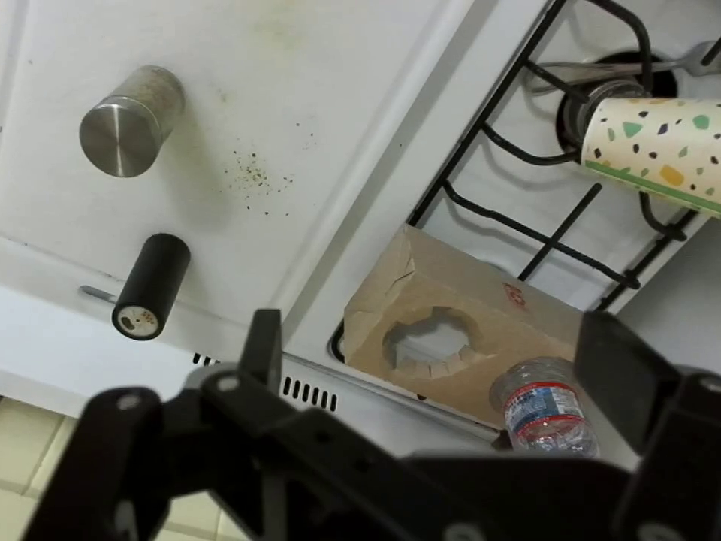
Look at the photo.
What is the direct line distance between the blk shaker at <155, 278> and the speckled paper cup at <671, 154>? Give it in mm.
383

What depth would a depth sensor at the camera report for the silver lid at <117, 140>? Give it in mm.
312

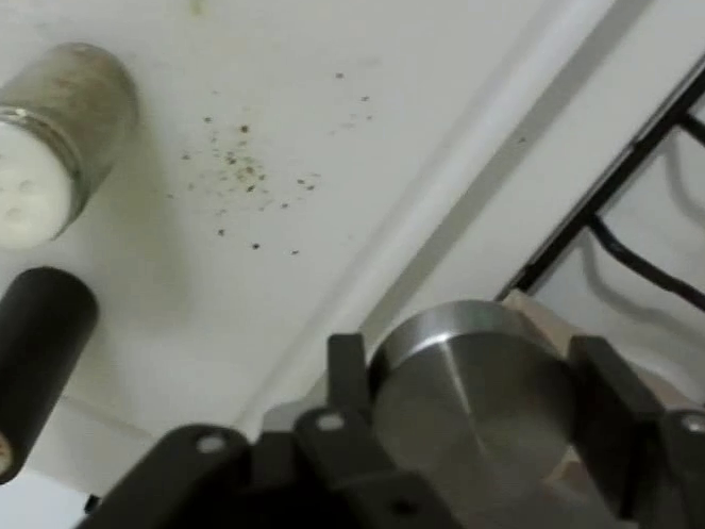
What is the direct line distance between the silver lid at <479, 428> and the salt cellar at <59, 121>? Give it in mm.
154

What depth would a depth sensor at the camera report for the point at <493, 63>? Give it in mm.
299

